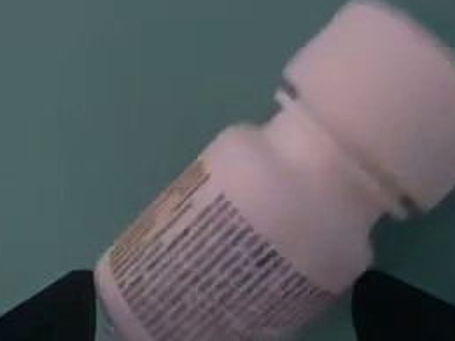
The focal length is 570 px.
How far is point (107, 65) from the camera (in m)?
0.126
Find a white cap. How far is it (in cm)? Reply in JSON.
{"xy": [398, 102], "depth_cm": 8.0}
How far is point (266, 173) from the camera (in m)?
0.084
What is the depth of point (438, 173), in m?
0.084
